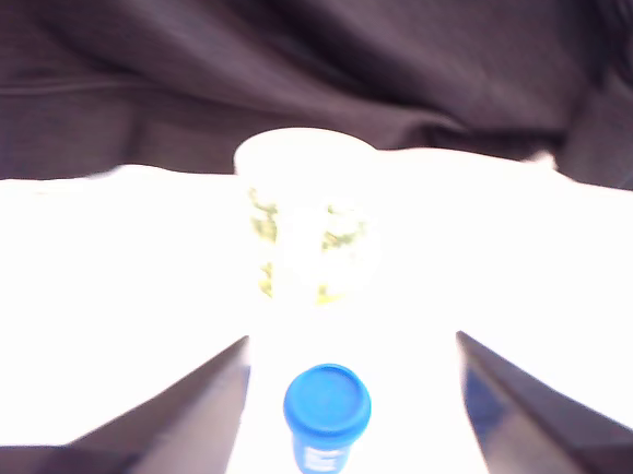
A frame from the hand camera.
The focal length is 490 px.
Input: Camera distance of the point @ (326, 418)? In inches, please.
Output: 6.4 inches.
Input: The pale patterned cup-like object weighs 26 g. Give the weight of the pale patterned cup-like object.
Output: 26 g
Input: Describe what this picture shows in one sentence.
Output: A small blue-topped object sits between two blurry dark gripper fingers on a bright white surface, with a pale patterned cup-like object behind it and dark fabric in the background.
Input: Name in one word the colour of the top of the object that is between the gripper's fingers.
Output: Blue
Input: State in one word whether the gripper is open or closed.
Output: Open
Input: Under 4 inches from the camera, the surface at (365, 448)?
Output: No.
